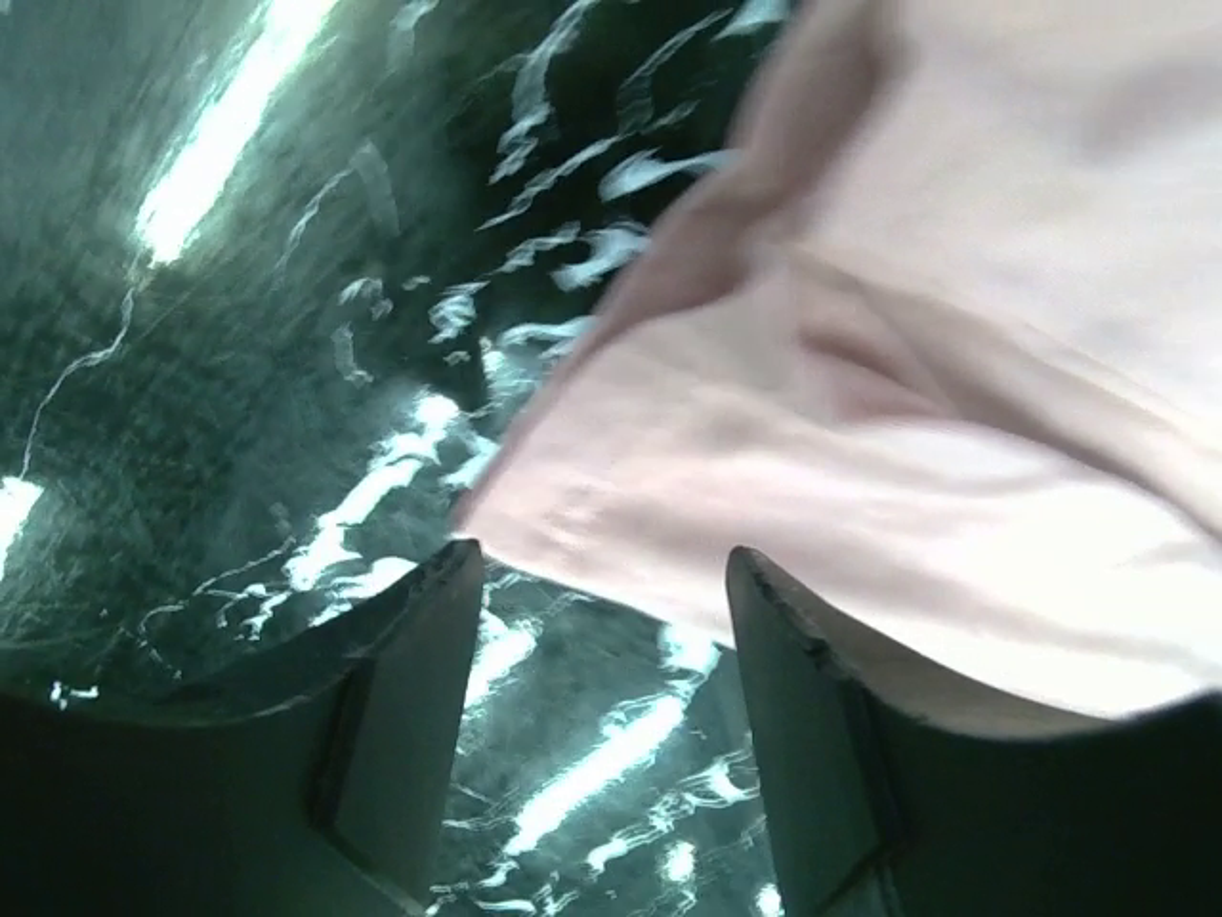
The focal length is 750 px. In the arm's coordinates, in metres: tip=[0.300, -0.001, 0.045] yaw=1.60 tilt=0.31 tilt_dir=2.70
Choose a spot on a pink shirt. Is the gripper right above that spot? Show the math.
Pink shirt: at (917, 383)
Going straight down, the gripper lands at: (589, 488)
Offset right in the image: about 0.077 m
Offset up in the image: about 0.021 m
Image right, in the arm's axes = (cos(yaw), sin(yaw)) = (cos(1.60), sin(1.60)) = (-0.029, 1.000)
Image up, in the arm's axes = (-sin(yaw), cos(yaw)) = (-1.000, -0.029)
Move = offset right * image right + offset up * image up = 0.077 * (-0.029, 1.000) + 0.021 * (-1.000, -0.029) = (-0.023, 0.076) m
New position = tip + move = (0.300, -0.001) + (-0.023, 0.076) = (0.277, 0.075) m
Distance to move = sqrt((-0.023)^2 + 0.076^2) = 0.079 m
Lined up (within 0.02 m)? 0.079 >= 0.02, so no
